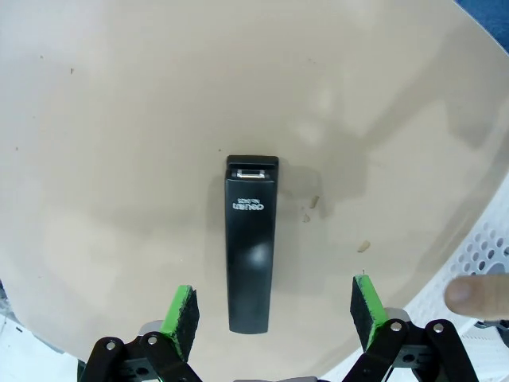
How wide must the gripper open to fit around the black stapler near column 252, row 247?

Maybe 1.1 inches.

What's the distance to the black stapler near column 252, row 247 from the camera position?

It's roughly 6.4 inches from the lens.

